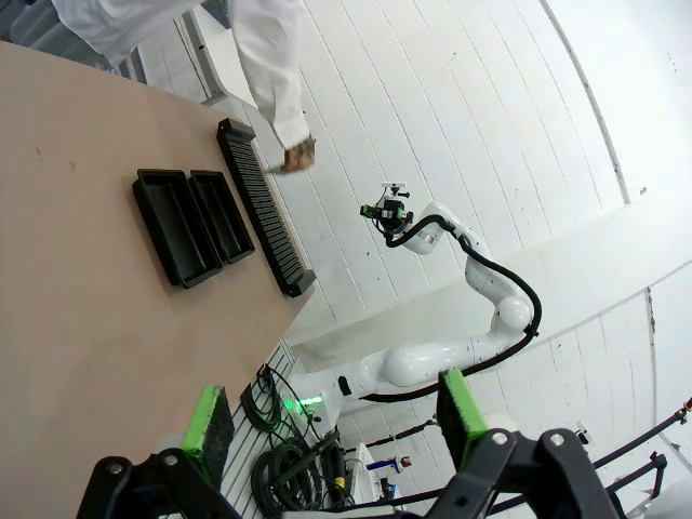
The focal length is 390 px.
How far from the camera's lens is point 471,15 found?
1869mm

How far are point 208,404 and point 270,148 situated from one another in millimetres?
2160

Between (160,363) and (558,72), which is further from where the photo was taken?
(558,72)

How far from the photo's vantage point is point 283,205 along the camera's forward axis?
7.285 feet

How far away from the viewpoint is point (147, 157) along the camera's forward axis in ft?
1.904

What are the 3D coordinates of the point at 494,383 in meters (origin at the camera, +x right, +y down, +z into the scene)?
(0.940, 0.745, 2.244)

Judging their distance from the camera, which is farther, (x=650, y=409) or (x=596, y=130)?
(x=650, y=409)

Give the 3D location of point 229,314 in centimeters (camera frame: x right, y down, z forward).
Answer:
(-20.4, 8.9, 67.3)

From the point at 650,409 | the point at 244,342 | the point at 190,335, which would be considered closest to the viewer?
the point at 190,335

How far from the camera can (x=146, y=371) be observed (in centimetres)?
42.2

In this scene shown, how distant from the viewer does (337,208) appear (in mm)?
2163

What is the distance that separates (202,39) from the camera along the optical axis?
1.074 meters

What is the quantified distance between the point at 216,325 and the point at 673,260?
2.665m

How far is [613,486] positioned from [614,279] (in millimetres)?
1713

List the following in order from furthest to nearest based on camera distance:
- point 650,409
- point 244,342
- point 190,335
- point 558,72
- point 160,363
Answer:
point 650,409 > point 558,72 > point 244,342 > point 190,335 > point 160,363

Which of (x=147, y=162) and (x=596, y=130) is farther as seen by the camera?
(x=596, y=130)

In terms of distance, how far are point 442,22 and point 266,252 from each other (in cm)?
182.8

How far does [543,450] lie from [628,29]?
2910 millimetres

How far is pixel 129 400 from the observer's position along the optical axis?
1.223ft

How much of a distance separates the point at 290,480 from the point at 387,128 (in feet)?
5.907

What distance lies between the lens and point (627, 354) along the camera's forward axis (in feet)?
6.903

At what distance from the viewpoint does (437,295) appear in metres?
2.120

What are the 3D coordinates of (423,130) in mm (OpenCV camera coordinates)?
(436, -737, 2041)
